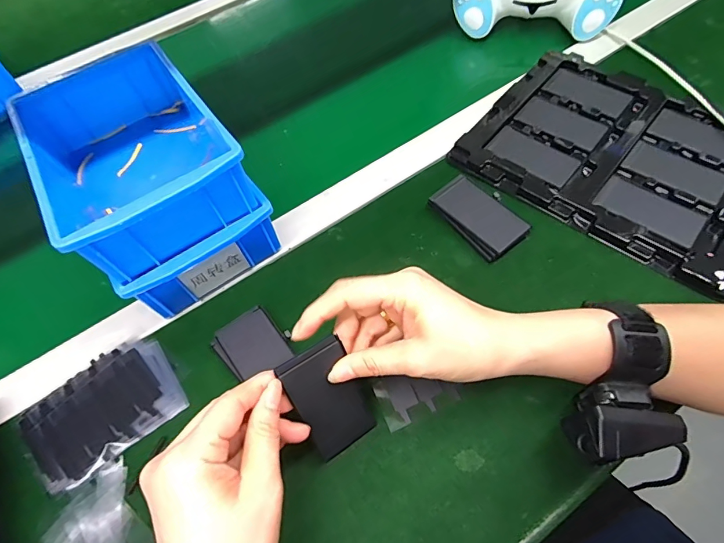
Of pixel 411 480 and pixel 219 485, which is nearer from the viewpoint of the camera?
pixel 219 485

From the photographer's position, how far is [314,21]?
0.584 metres

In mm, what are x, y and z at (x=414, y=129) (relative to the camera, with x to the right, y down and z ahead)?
(84, -225, 666)

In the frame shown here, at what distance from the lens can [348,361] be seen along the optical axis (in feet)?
0.881

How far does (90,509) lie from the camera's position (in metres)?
0.306

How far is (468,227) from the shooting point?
38.2 cm

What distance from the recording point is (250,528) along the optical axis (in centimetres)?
20.6

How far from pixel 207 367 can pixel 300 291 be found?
0.324ft

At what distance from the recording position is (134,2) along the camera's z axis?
691 millimetres

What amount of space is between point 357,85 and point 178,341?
0.458 metres

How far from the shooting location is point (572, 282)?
35.9 centimetres

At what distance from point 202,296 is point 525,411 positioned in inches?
11.19

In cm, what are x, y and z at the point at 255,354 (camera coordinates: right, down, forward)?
(-8.6, 6.7, 34.6)

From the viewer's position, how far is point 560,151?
433 millimetres

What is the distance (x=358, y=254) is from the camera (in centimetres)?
39.5

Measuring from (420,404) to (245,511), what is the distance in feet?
0.494

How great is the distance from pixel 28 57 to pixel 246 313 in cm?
73.3

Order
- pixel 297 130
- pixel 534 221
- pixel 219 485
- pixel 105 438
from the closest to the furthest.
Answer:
pixel 219 485, pixel 105 438, pixel 534 221, pixel 297 130

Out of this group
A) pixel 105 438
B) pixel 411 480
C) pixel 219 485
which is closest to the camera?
pixel 219 485

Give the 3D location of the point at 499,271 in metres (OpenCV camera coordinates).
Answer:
(0.123, 0.000, 0.372)

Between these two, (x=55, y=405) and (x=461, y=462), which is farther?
(x=55, y=405)

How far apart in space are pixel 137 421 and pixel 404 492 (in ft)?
0.685

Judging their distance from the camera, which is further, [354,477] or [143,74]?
[143,74]
